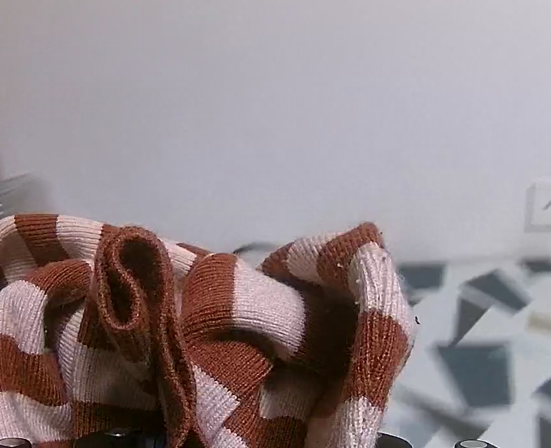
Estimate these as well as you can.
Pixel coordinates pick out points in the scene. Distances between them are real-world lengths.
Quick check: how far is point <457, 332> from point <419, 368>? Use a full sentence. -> Measured point to point, point <457, 332> and point <419, 368> are 11.0 cm apart.
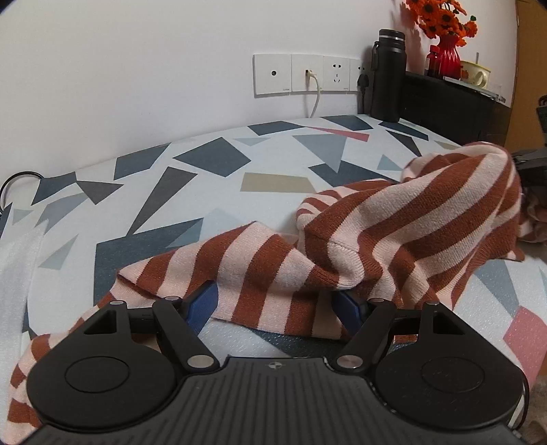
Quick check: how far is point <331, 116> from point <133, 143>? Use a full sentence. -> Measured point to point, point <331, 116> and point <133, 143> are 43.4 cm apart.
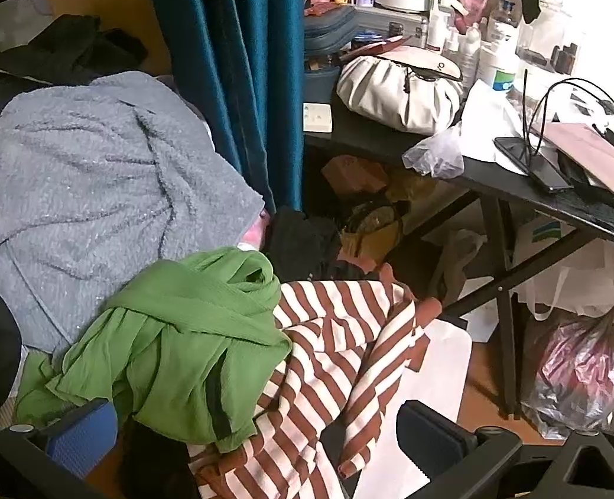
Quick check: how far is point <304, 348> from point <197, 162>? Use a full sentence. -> Measured point to point, point <304, 348> and point <197, 162> are 26.2 cm apart.
